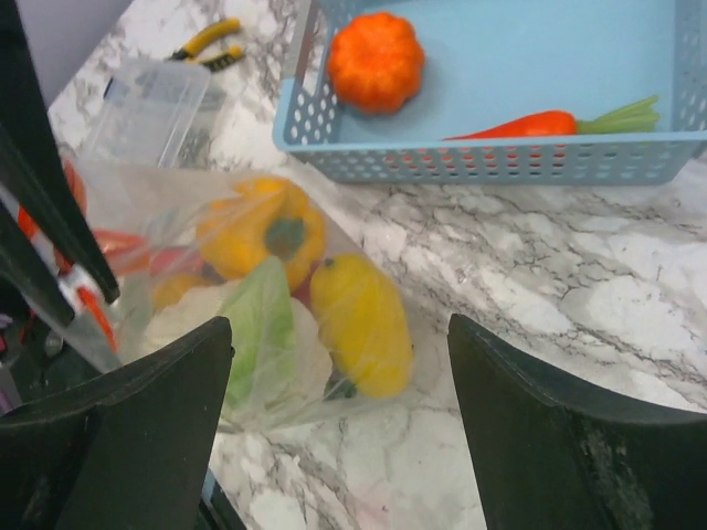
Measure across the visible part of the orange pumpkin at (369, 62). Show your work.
True size ≈ 8.0 cm
Edges: (328, 62), (423, 62)
Size in the image = 423 − 328 = 95 px
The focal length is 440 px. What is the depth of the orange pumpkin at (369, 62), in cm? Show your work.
Depth = focal length × true size ÷ size in the image = 440 × 8.0 ÷ 95 = 37.1 cm
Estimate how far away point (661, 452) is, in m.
0.05
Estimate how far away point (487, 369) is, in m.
0.10
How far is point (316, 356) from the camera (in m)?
0.23
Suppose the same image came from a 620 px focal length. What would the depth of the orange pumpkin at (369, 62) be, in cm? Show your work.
Depth = focal length × true size ÷ size in the image = 620 × 8.0 ÷ 95 = 52.2 cm
